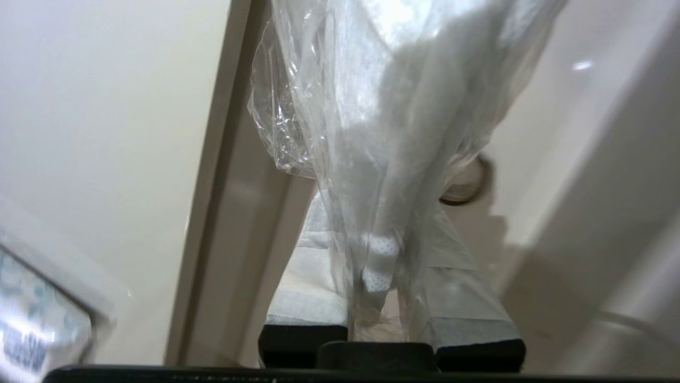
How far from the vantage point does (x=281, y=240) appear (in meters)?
0.455

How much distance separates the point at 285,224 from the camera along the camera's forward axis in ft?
1.467

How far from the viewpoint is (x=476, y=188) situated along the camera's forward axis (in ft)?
1.203

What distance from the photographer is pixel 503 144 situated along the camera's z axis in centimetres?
34.9
